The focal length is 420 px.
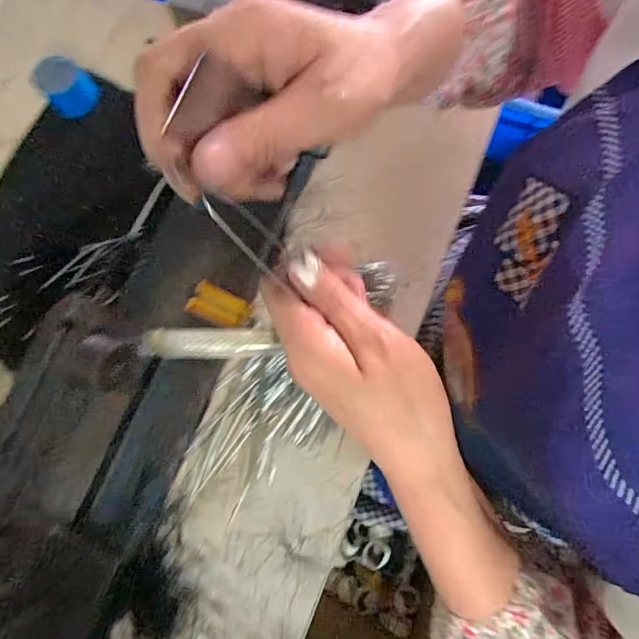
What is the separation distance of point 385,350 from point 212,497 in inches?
10.99

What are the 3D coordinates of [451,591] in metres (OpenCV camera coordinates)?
(0.066, 0.135, 0.207)

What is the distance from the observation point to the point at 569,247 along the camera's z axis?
0.699ft

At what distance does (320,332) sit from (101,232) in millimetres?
371

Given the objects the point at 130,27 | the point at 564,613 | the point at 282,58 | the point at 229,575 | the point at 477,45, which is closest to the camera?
the point at 282,58

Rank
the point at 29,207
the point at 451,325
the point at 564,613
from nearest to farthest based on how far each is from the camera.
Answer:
the point at 564,613 < the point at 451,325 < the point at 29,207

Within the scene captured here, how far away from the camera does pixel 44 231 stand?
0.429 m

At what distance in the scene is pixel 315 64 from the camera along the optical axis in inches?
6.19

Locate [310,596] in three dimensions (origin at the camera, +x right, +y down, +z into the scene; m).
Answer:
(-0.008, 0.238, 0.358)

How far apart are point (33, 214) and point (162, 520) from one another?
330mm

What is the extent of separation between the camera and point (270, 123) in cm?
15.2

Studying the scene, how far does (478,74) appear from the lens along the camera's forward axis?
259mm

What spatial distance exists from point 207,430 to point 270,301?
0.782 ft

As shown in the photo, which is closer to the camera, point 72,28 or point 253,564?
point 253,564

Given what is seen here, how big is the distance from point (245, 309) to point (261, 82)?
22.7 cm

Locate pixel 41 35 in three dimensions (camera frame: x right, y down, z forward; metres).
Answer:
(-0.335, -0.343, 0.502)

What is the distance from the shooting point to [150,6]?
0.485 metres

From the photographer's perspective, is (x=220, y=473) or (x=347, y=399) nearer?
(x=347, y=399)

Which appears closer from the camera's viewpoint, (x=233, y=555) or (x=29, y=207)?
(x=233, y=555)

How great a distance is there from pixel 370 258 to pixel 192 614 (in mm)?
361

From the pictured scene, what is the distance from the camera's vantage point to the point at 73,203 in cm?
44.8

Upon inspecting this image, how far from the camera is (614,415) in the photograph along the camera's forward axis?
169mm

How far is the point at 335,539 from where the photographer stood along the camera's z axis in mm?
366
